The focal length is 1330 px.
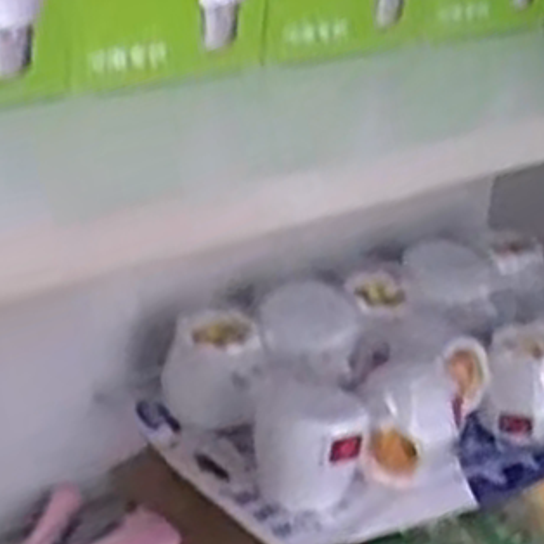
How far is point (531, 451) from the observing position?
26.67 inches

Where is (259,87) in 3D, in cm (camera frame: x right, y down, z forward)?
(-0.5, -7.6, 54.5)

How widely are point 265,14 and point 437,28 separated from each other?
10.6cm

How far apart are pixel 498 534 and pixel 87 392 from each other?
0.22 m

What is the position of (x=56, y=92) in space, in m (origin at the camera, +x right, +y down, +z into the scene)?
(-0.077, -0.065, 0.486)

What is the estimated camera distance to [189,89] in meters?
0.53

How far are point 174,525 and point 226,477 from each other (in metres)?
0.07

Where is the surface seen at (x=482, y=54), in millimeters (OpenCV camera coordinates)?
(101, -105, 631)

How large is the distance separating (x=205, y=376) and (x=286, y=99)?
0.16 metres

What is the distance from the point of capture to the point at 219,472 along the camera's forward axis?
63.5 centimetres

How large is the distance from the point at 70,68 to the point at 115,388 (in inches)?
9.57

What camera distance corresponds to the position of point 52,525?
645 millimetres

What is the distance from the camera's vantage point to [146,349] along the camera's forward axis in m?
0.69

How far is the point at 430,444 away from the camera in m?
0.62

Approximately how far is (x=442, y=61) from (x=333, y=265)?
149mm

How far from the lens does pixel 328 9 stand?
0.55 meters

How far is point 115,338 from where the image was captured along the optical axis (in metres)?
0.68

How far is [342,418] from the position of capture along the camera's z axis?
1.930 feet

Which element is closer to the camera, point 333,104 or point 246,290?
point 333,104
